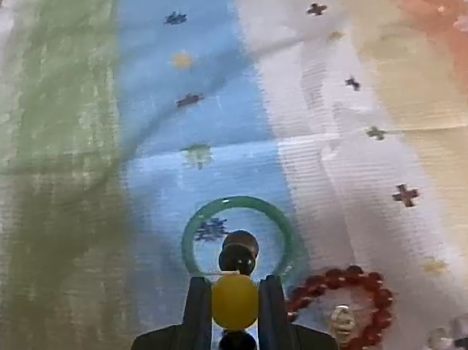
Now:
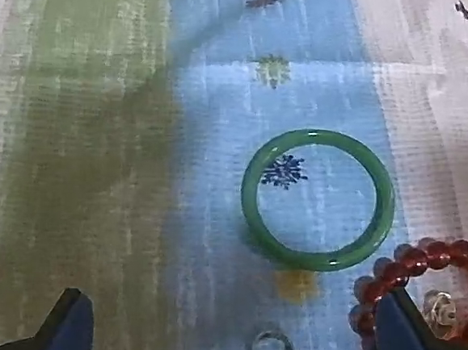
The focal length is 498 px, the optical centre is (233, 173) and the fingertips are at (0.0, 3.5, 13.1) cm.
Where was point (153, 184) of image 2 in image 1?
[116, 249]
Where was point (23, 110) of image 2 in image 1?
[15, 201]
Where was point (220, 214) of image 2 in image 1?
[167, 267]
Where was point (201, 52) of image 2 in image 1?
[144, 146]
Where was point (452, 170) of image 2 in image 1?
[344, 214]
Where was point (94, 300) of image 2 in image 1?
[80, 334]
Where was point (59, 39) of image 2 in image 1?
[35, 144]
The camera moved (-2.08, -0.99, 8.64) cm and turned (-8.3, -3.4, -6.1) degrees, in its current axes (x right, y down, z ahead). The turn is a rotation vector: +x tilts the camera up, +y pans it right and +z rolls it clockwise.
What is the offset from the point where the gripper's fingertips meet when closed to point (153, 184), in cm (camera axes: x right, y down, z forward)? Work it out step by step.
Match in image 1: (116, 249)
Lens distortion: too large to triangulate
Depth by eye ~ 23.7 cm
Right of the camera = (x - centre x) * depth / focal length = (153 - 233) * 23.7 / 498 = -3.8 cm
Down from the camera = (y - centre y) * depth / focal length = (184 - 173) * 23.7 / 498 = 0.5 cm
Offset = (right, down, depth) - fingertips = (-3.8, 0.5, 23.7) - (0.0, 3.5, 13.1) = (-3.8, -3.0, 10.6) cm
Would the fingertips close on that exact spot? no
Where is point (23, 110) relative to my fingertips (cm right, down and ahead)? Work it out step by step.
Match in image 1: (15, 201)
Lens distortion: too large to triangulate
Depth by eye ~ 24.9 cm
Right of the camera ~ -11.2 cm
Down from the camera ~ -3.4 cm
Offset = (right, down, depth) - fingertips = (-11.2, -3.4, 24.9) - (0.0, 3.5, 13.1) = (-11.2, -6.9, 11.8) cm
Would the fingertips close on that exact spot? no
